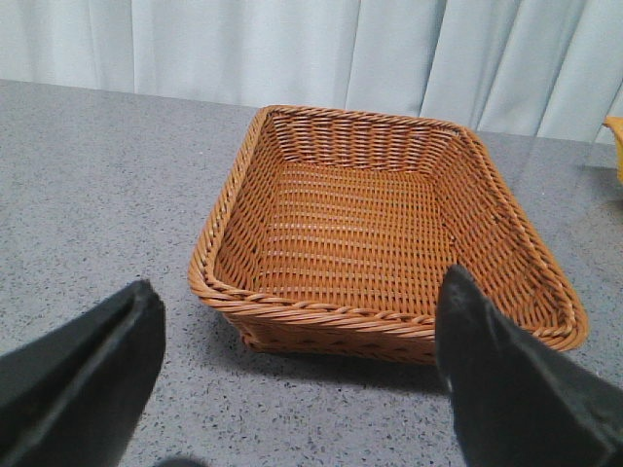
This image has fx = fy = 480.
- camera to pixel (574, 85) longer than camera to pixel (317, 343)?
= yes
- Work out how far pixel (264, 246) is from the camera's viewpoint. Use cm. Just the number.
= 40.4
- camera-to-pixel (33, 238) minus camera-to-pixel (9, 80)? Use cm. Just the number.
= -31.4
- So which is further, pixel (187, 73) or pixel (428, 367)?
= pixel (187, 73)
